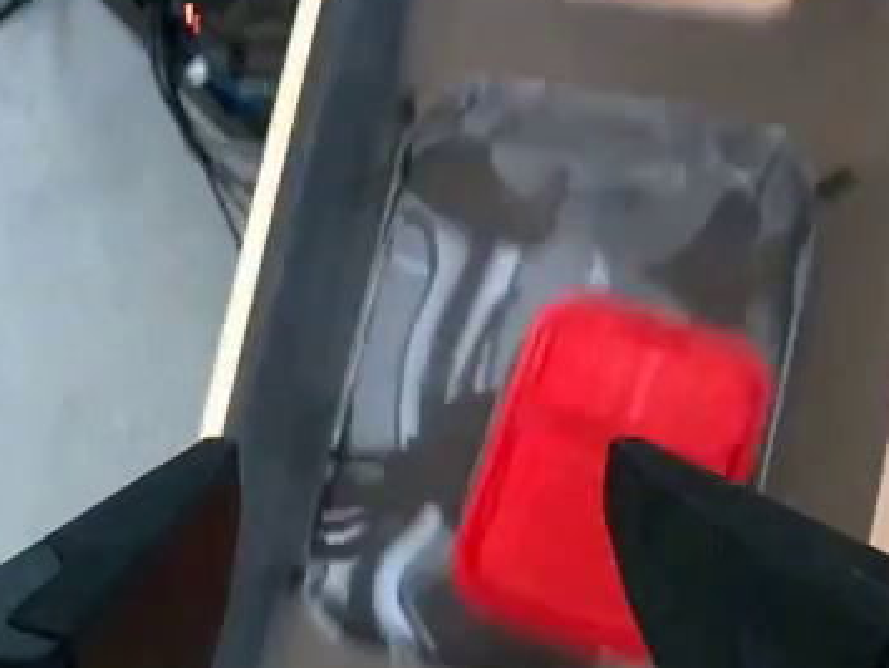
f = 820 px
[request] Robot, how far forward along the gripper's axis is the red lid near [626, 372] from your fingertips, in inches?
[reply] Roughly 2.0 in
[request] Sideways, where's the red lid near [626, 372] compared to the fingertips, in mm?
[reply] Right by 44 mm
